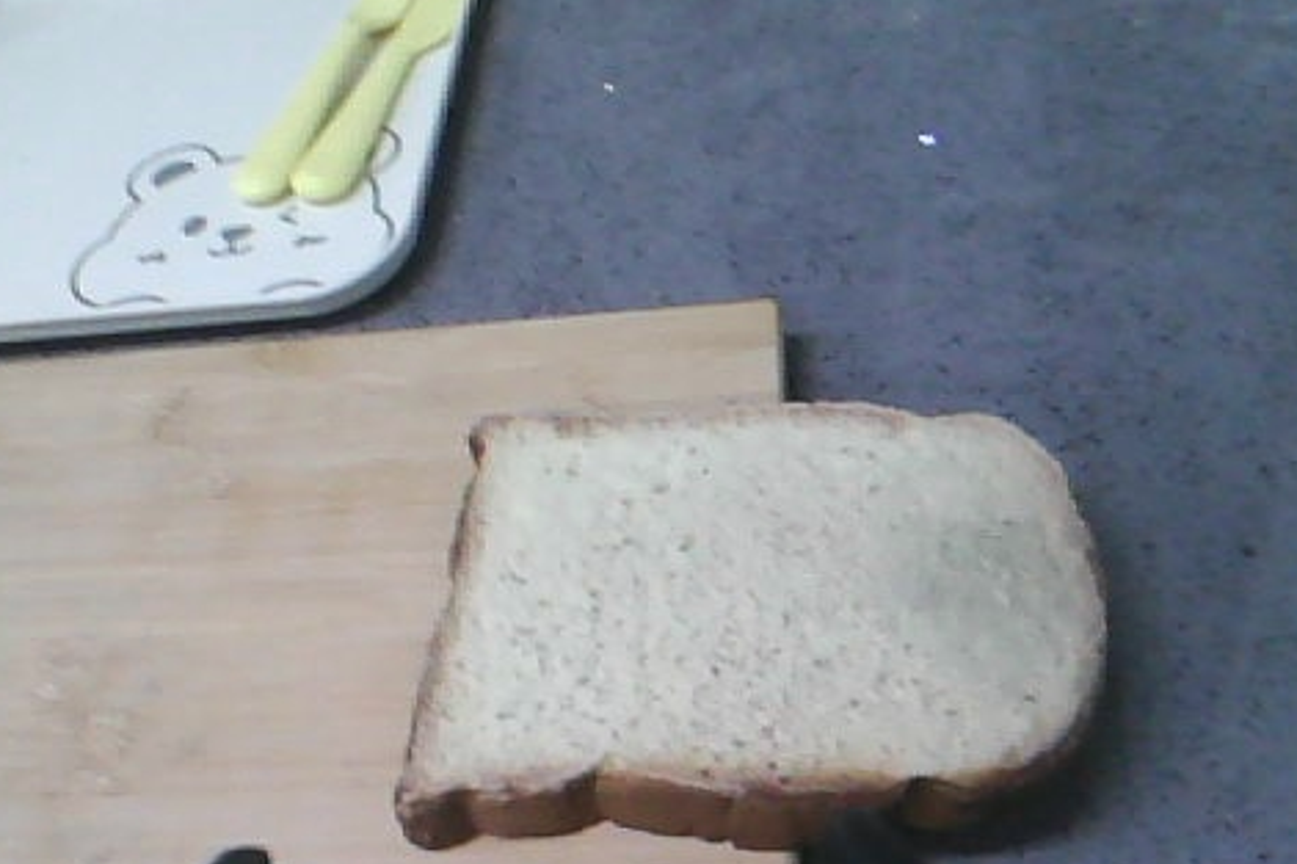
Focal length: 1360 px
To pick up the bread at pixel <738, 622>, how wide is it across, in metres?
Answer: 0.13m
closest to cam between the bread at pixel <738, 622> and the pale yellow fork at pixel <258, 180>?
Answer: The bread
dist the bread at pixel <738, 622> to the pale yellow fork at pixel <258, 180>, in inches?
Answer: 11in
